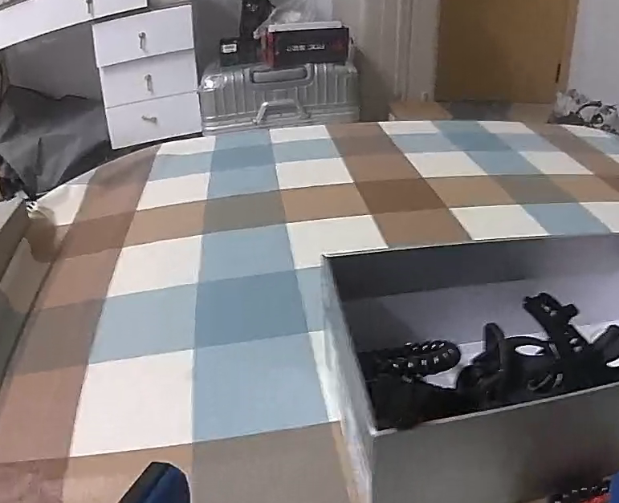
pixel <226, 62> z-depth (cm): 147.0
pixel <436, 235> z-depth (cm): 34.8
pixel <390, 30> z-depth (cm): 154.0
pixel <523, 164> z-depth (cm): 46.8
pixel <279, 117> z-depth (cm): 144.9
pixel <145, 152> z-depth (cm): 53.7
